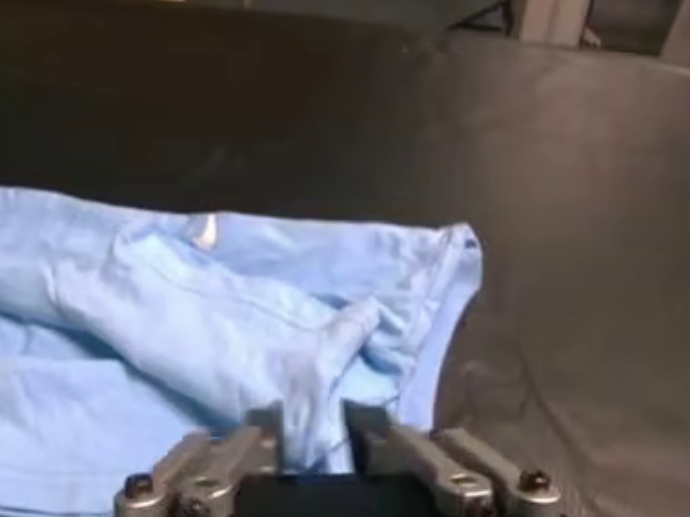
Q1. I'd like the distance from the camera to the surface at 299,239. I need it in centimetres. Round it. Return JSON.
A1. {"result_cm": 34}

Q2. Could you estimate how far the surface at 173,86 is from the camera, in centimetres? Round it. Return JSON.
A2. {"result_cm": 49}

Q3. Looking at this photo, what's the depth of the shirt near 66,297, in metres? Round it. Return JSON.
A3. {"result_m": 0.29}

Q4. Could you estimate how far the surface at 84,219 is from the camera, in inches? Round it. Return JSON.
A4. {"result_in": 13}

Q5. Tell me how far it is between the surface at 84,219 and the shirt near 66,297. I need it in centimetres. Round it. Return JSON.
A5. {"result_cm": 7}

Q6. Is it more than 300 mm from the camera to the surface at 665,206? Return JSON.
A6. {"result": true}

